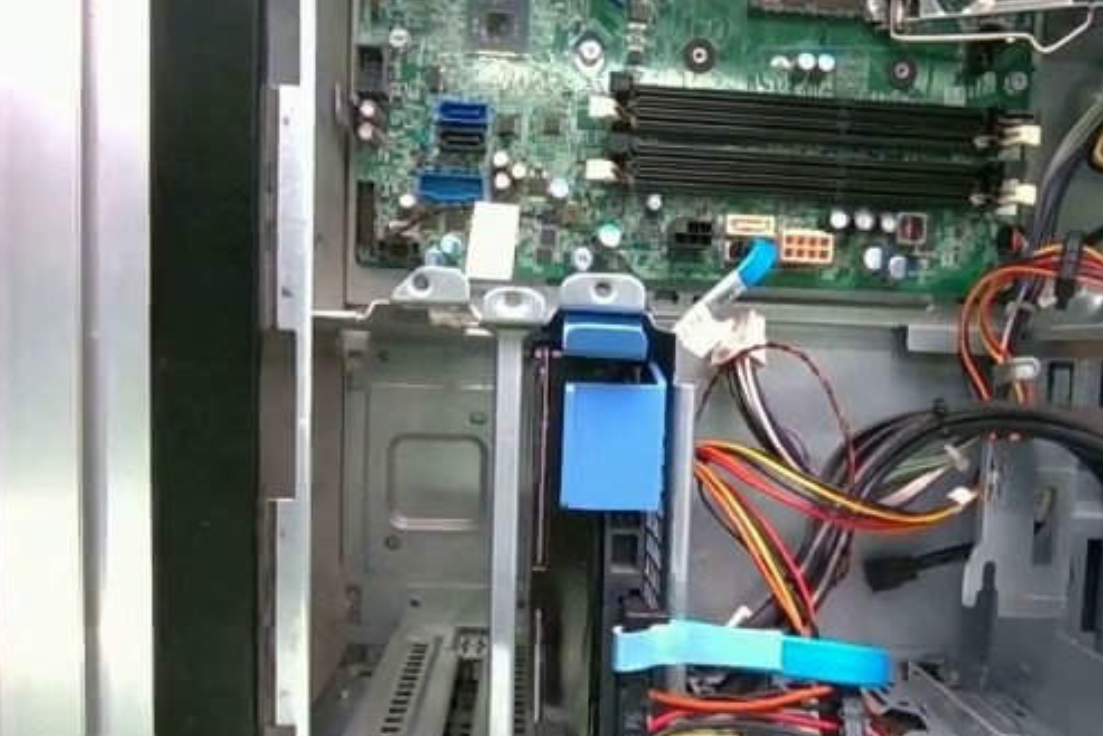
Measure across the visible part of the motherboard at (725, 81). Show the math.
Physical size ≈ 24.0 cm
Edge pixels: (357, 72), (1028, 89)
Apparent size = √((1028 − 357)² + (89 − 72)²) = 671 px
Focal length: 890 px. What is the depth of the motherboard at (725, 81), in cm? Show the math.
Distance = focal length × physical size ÷ apparent size = 890 × 24.0 ÷ 671 = 31.8 cm
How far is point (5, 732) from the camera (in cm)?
33.1
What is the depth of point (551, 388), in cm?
18.2
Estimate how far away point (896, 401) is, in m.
0.341
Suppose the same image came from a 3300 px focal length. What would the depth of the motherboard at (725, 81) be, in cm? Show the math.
Distance = focal length × physical size ÷ apparent size = 3300 × 24.0 ÷ 671 = 118.0 cm
